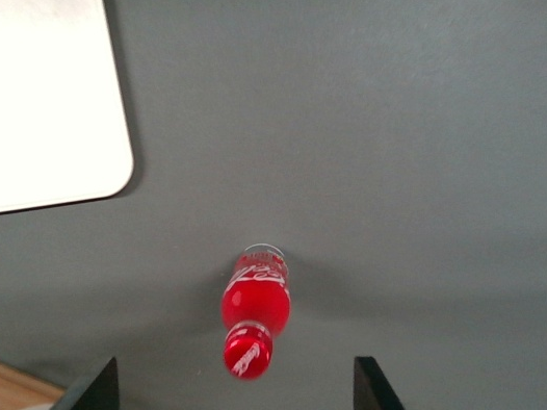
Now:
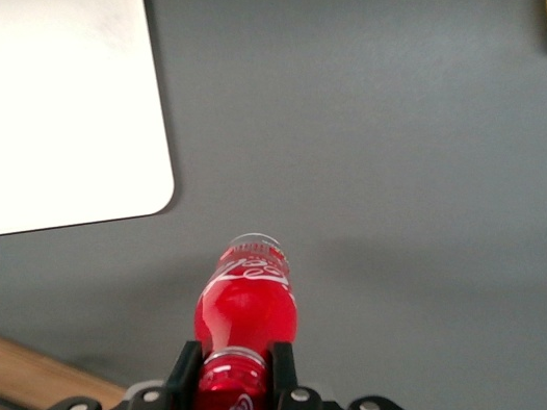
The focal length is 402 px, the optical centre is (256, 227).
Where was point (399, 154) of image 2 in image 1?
[400, 121]
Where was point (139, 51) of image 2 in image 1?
[90, 4]
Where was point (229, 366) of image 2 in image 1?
moved
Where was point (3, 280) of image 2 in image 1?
out of view
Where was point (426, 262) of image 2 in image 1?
[434, 250]
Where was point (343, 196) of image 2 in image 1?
[333, 172]
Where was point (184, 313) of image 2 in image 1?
[150, 312]
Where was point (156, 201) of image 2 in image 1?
[112, 180]
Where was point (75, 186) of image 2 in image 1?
[21, 165]
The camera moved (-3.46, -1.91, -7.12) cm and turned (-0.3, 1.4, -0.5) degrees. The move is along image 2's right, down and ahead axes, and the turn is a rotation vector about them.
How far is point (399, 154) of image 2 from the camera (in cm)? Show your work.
Match in image 1: (400, 121)
Lens distortion: small
Without the rotation = (400, 121) rotated by (0.3, -1.4, 0.5) degrees = (390, 121)
Parallax in y = 121 - 154 = -33 px
Pixels from centre = 121 - 227 = -106 px
Depth = (focal length * move down - pixels from centre * move ahead) / parallax = (402 * (-1.91) - (-106) * (-7.12)) / (-33) = (-767.82 - 754.72) / (-33) = -1522.54 / (-33) = 46.1 cm
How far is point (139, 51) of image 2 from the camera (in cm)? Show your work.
Match in image 1: (90, 4)
Lens distortion: small
Without the rotation = (90, 4) rotated by (0.3, -1.4, 0.5) degrees = (80, -3)
Parallax in x = 80 - 139 = -59 px
Pixels from centre = 80 - 256 = -176 px
Depth = (focal length * move right - pixels from centre * move ahead) / parallax = (402 * (-3.46) - (-176) * (-7.12)) / (-59) = (-1390.92 - 1253.12) / (-59) = -2644.04 / (-59) = 44.8 cm
